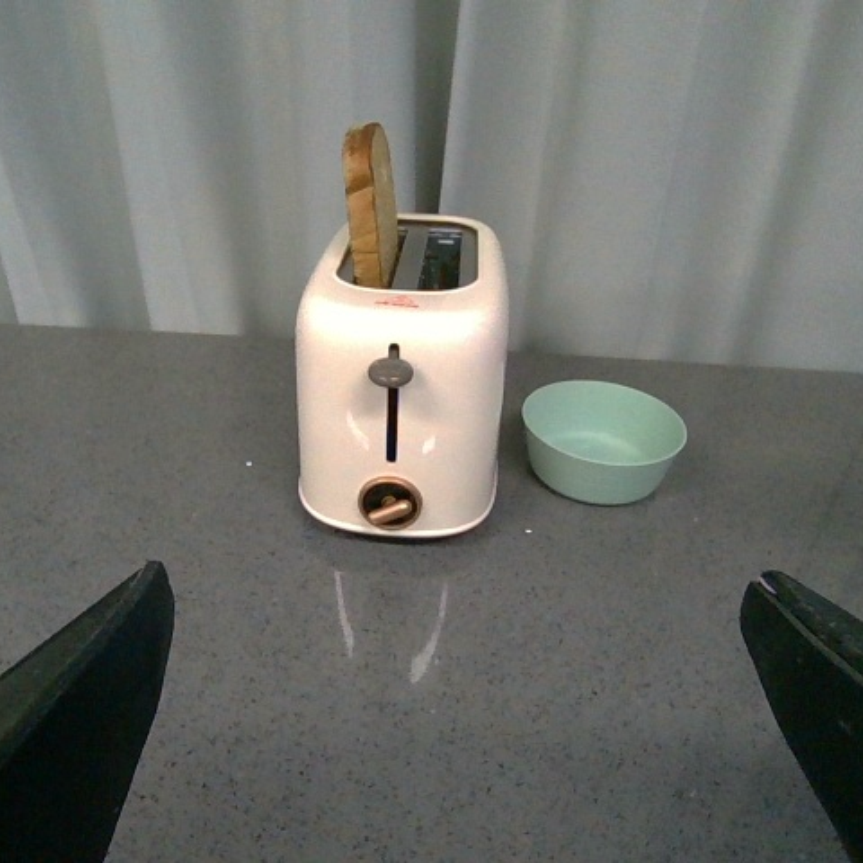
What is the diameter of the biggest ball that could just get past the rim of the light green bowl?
Around 0.113 meters
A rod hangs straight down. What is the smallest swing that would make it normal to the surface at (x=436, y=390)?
Around 89 deg
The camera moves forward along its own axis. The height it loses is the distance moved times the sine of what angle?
Around 30 deg
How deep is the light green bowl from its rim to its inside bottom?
Around 0.042 meters
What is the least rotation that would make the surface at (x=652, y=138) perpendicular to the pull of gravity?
Around 87 deg
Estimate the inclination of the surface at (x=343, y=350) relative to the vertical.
Around 11 deg
